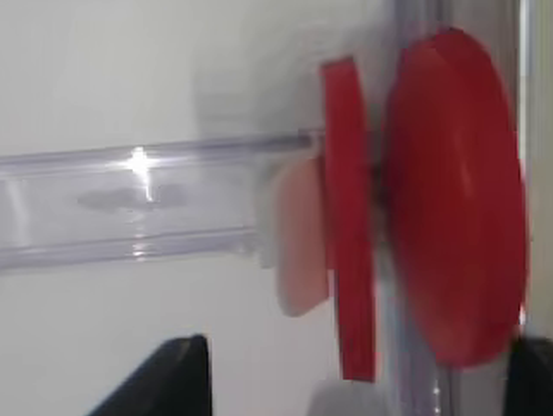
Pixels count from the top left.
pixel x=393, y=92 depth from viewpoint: 228 millimeters
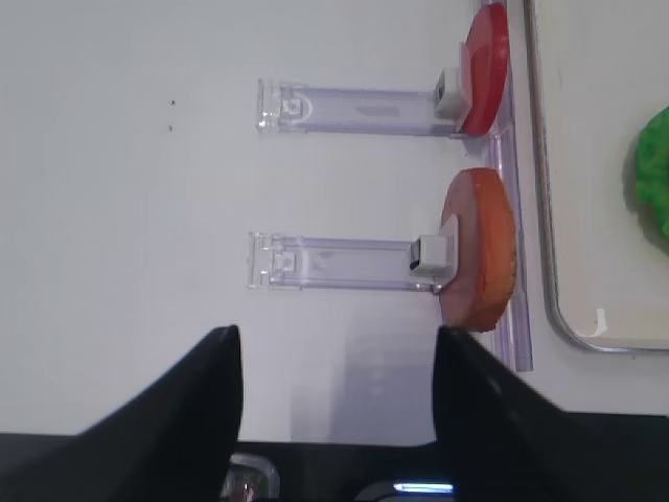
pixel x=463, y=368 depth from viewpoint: 95 millimeters
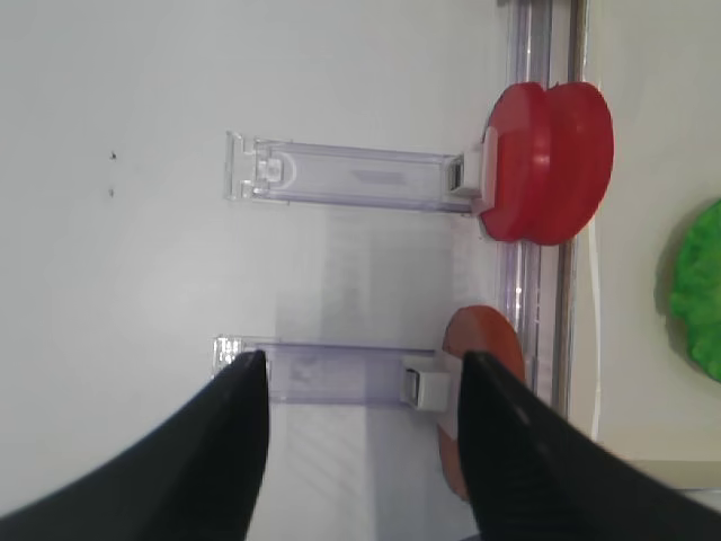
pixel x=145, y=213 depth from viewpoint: 311 millimeters
